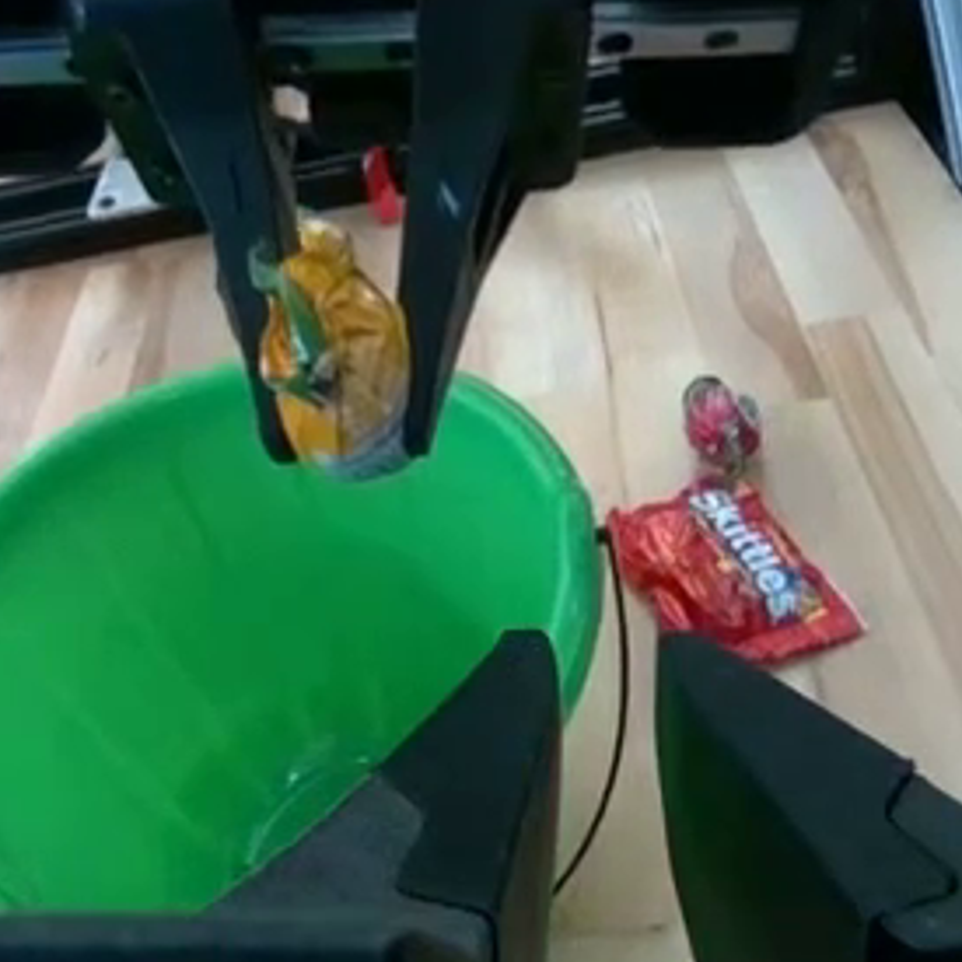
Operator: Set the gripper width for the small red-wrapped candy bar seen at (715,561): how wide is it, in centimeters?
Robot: approx. 7.1cm
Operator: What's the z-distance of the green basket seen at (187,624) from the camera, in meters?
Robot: approx. 0.333m
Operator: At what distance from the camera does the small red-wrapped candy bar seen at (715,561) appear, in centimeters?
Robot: approx. 38.3cm
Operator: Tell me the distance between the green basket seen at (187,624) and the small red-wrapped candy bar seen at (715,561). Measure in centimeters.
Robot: approx. 17.2cm
